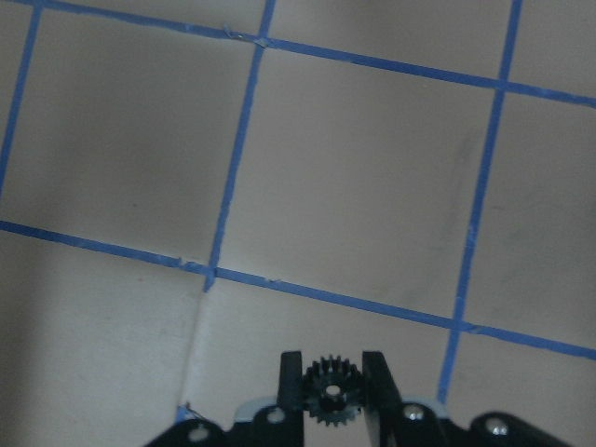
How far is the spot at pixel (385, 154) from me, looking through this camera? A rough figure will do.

Around 43 cm.

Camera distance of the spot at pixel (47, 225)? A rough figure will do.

Around 45 cm.

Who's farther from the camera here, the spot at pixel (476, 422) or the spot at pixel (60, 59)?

The spot at pixel (60, 59).

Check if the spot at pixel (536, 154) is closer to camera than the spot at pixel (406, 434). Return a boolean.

False

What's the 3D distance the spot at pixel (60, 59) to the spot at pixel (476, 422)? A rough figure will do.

Around 51 cm.

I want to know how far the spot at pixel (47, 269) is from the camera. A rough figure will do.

Around 45 cm.

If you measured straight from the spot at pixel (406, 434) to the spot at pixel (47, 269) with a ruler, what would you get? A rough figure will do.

Around 45 cm.

